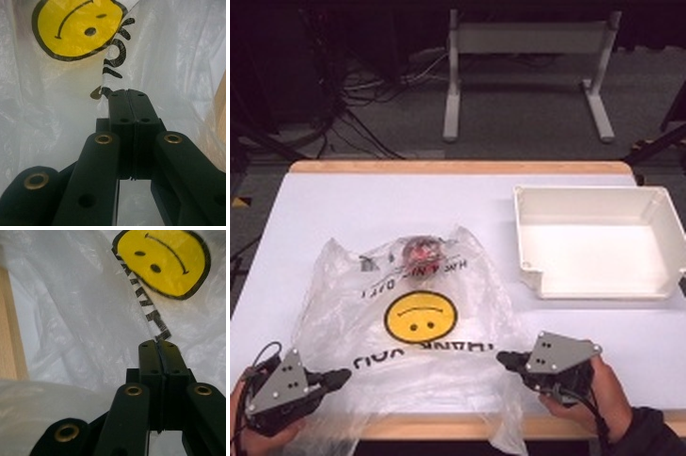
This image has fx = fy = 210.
the camera and the point at (122,402) less than 2.7 centimetres apart?

no

Estimate how far the point at (211,391) lies from the point at (177,389) in the physical scene.

1.4 centimetres

Where along the depth axis is the point at (151,368), counting from the camera?

8.2 centimetres

Camera distance of the point at (136,398)?

6.6 centimetres

Where along the depth axis is the point at (177,389), counting from the camera?

7.7 centimetres

From the camera, how far is the point at (46,440)?

5.5 centimetres

dist the point at (46,440) to the point at (136,398)?

2.8 centimetres

